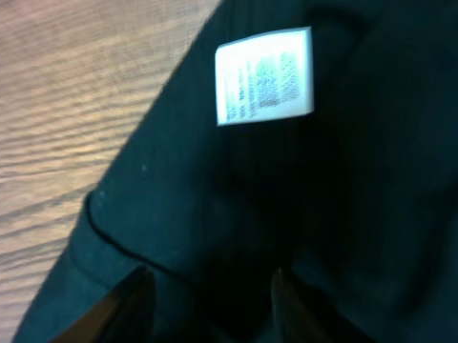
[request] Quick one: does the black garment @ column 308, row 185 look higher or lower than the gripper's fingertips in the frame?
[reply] Higher
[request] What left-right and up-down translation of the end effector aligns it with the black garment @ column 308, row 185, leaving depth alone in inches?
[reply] 1.6 inches to the right; 0.5 inches up
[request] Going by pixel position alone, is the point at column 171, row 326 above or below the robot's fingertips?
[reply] Below
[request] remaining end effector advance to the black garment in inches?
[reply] Approx. 1.7 inches
